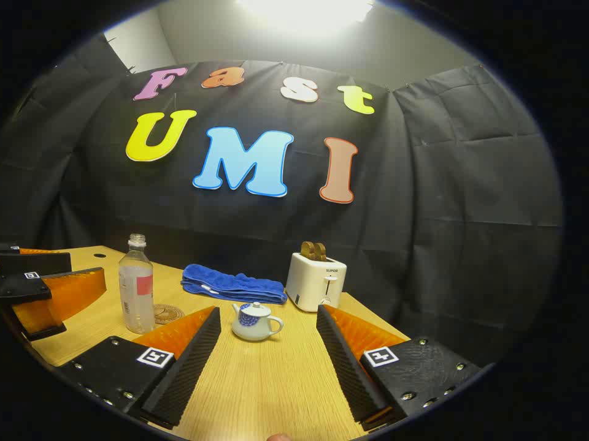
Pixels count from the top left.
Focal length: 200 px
Can you tell if the lidded teapot at [255, 321] is more than 25 inches away from the camera?
no

Can you tell if the coaster at [169, 313] is more than 20 inches away from the camera?
no

Can you tell if pixel [318, 175] is more than 20 inches away from the camera?
yes

Can you tell if pixel [296, 180] is more than 10 inches away from the camera?
yes

Can you tell if pixel [216, 223] is more than 20 inches away from the camera?
yes

Can you tell if pixel [273, 230] is more than 20 inches away from the camera?
yes

